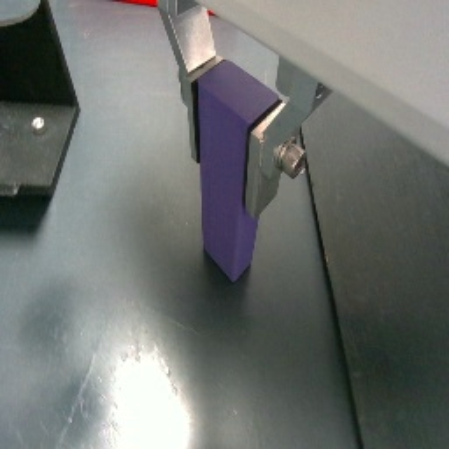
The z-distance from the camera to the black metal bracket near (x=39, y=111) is 23.7 centimeters.
